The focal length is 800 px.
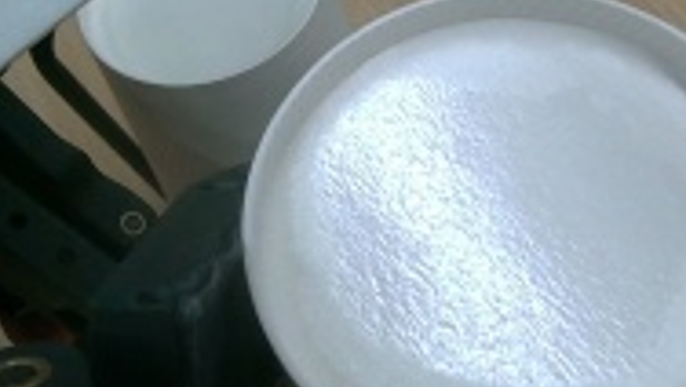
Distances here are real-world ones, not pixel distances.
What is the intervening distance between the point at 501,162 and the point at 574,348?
0.021m

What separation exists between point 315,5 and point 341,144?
95 millimetres

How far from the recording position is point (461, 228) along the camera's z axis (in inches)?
3.12

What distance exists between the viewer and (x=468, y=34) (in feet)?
0.295

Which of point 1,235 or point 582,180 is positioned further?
point 1,235

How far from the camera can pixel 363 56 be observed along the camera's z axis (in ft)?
0.293

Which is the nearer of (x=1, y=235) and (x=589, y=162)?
(x=589, y=162)

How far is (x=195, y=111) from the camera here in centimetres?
17.2

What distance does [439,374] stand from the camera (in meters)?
0.072

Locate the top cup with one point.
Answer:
[523, 250]

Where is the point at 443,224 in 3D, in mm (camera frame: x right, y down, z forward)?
(10, 3, 80)

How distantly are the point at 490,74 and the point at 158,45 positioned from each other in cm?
10.3

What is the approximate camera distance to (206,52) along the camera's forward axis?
171 millimetres

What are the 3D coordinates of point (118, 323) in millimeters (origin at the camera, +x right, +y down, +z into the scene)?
(-19, 11, 70)

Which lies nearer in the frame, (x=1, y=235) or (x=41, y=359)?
(x=41, y=359)

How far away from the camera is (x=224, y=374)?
7.6 centimetres

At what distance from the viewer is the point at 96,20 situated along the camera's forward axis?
17.8cm
